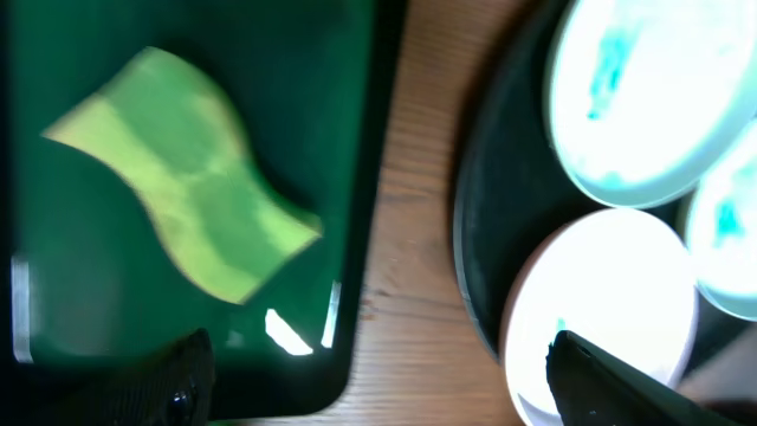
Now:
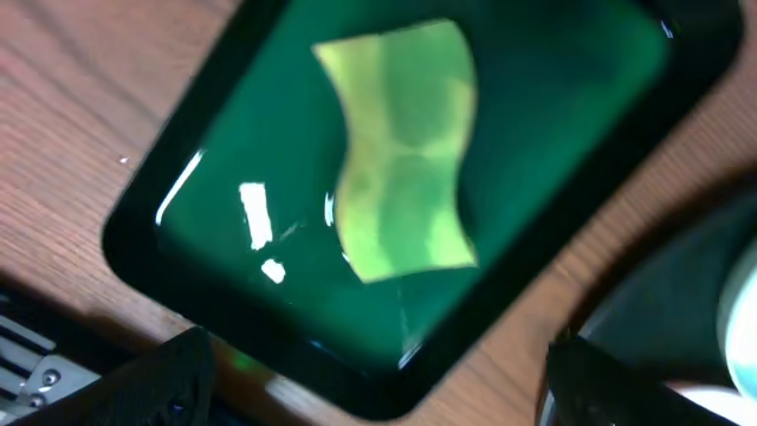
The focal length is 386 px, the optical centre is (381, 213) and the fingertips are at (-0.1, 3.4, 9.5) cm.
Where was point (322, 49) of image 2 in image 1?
[54, 132]
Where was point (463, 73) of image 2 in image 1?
[197, 87]
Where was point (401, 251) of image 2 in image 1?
[252, 260]
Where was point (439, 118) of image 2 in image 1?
[203, 135]
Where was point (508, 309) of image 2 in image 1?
[369, 248]
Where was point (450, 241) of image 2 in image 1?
[285, 229]
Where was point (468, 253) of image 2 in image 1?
[309, 228]
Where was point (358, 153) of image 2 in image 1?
[153, 202]
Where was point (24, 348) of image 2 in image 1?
out of view
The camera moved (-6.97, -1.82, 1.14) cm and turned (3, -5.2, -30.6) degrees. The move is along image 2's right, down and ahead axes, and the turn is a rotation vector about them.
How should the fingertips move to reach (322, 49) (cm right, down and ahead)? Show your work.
Same point in image 1: (54, 132)
Lens distortion: small
With the camera's turn undone = (54, 132) rotated by (-3, 5.2, 30.6) degrees = (187, 23)
Parallax in x = 187 - 322 = -135 px
Pixels from centre = 187 - 381 = -194 px
Depth = (focal length * move right - pixels from centre * move ahead) / parallax = (386 * (-6.97) - (-194) * 1.14) / (-135) = (-2690.42 - (-221.16)) / (-135) = -2469.26 / (-135) = 18.3 cm
Right of the camera = (x - centre x) * depth / focal length = (322 - 381) * 18.3 / 386 = -2.8 cm
Down from the camera = (y - centre y) * depth / focal length = (49 - 213) * 18.3 / 386 = -7.8 cm
Offset = (right, down, depth) - fingertips = (-2.8, -7.8, 18.3) - (-0.1, 3.4, 9.5) = (-2.7, -11.2, 8.8) cm
Would closing now pinch that exact spot? no
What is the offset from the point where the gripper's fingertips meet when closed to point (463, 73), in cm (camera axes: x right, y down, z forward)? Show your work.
Same point in image 1: (197, 87)
Lens distortion: small
With the camera's turn undone = (197, 87) rotated by (-3, 5.2, 30.6) degrees = (319, 48)
Parallax in x = 319 - 463 = -144 px
Pixels from centre = 319 - 381 = -62 px
Depth = (focal length * move right - pixels from centre * move ahead) / parallax = (386 * (-6.97) - (-62) * 1.14) / (-144) = (-2690.42 - (-70.68)) / (-144) = -2619.74 / (-144) = 18.2 cm
Right of the camera = (x - centre x) * depth / focal length = (463 - 381) * 18.2 / 386 = 3.9 cm
Down from the camera = (y - centre y) * depth / focal length = (73 - 213) * 18.2 / 386 = -6.6 cm
Offset = (right, down, depth) - fingertips = (3.9, -6.6, 18.2) - (-0.1, 3.4, 9.5) = (4.0, -10.0, 8.7) cm
Would closing now pinch that exact spot? no
